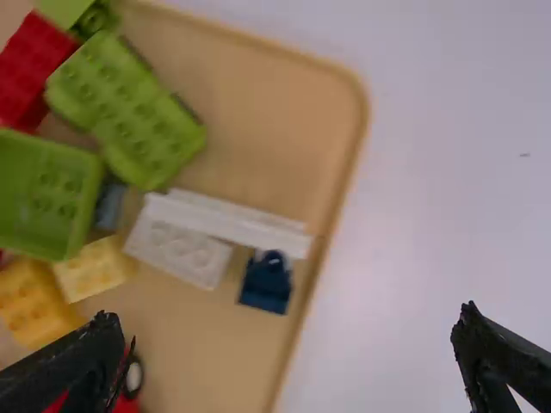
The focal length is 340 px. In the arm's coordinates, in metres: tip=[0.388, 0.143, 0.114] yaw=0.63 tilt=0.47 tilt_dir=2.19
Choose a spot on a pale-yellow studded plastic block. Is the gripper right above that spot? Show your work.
Pale-yellow studded plastic block: pixel (100, 268)
Where the gripper would land: (282, 269)
Error right in the image ~ -0.116 m
Error up in the image ~ -0.001 m
Image right, in the arm's axes = (cos(yaw), sin(yaw)) = (cos(0.63), sin(0.63)) = (0.808, 0.589)
Image up, in the arm's axes = (-sin(yaw), cos(yaw)) = (-0.589, 0.808)
Move = error right * image right + error up * image up = -0.116 * (0.808, 0.589) + (-0.001) * (-0.589, 0.808) = (-0.093, -0.069) m
Goal = tip + move = (0.388, 0.143) + (-0.093, -0.069) = (0.295, 0.074) m
Length of the move = sqrt((-0.093)**2 + (-0.069)**2) = 0.116 m
Lined up (within 0.02 m)? 0.116 >= 0.02, so no
